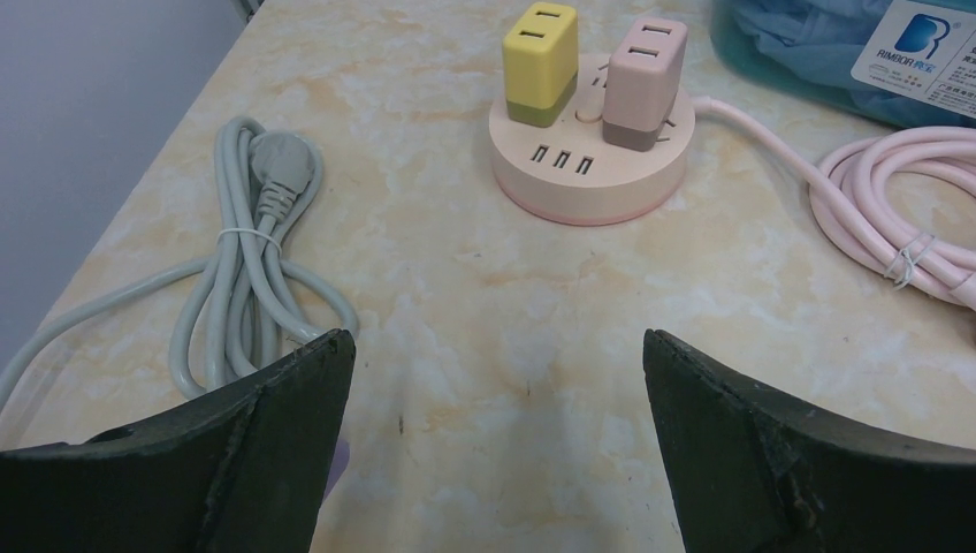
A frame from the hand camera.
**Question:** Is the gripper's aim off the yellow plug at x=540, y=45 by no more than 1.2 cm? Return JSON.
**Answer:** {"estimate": false}

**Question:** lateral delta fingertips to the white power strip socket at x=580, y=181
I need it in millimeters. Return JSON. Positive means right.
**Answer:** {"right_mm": 40}

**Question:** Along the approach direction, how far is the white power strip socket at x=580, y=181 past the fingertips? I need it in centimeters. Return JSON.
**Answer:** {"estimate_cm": 10.7}

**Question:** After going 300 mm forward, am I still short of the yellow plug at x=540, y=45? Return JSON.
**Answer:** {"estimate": false}

